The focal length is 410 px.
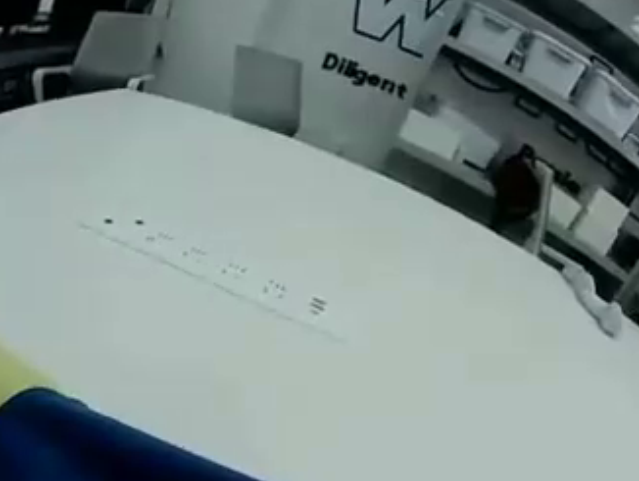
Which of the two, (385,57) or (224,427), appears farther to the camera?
(385,57)

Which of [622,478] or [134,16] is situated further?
[134,16]

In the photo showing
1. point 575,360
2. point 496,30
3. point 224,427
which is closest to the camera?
point 224,427

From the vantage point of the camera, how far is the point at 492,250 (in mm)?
756

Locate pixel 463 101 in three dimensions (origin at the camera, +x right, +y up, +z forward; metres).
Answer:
(0.837, 0.879, 2.302)

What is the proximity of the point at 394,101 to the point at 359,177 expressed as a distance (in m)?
1.79

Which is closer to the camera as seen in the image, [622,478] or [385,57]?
[622,478]

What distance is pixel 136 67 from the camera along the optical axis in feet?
6.31

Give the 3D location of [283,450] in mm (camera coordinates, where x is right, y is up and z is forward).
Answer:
(-23, -125, 224)

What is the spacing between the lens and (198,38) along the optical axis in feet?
7.04

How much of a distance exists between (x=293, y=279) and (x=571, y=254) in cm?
201.7

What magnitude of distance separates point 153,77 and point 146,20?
0.40m

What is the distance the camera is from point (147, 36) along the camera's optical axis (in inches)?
76.19

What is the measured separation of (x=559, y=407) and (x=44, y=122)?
87.8cm

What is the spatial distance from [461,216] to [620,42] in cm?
177.9

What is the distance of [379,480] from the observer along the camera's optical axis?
0.740ft

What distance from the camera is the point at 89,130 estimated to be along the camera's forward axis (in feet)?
1.98

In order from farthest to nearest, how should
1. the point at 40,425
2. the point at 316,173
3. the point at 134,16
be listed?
the point at 134,16 > the point at 316,173 > the point at 40,425

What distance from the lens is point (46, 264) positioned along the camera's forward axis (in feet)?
0.97

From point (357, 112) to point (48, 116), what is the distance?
6.677ft

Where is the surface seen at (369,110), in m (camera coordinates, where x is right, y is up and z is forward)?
(0.293, 0.806, 2.447)

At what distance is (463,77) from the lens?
225.4 cm

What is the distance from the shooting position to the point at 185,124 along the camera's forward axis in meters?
0.77
